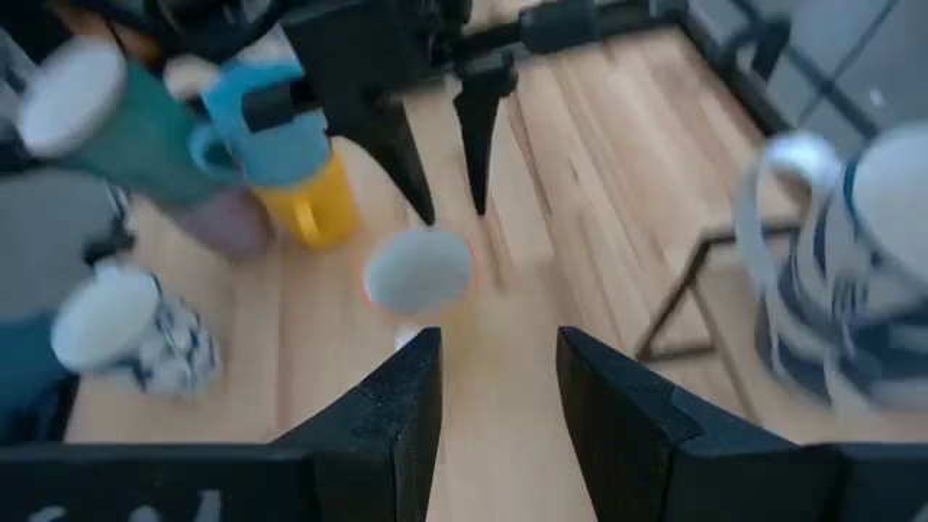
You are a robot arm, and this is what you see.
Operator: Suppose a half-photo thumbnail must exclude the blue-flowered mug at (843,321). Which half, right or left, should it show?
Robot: Left.
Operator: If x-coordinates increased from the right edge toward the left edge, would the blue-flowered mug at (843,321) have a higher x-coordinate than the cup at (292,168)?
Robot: No.
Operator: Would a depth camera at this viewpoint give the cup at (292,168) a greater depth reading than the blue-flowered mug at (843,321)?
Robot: Yes.
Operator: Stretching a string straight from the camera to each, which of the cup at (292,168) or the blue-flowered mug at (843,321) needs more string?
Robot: The cup.
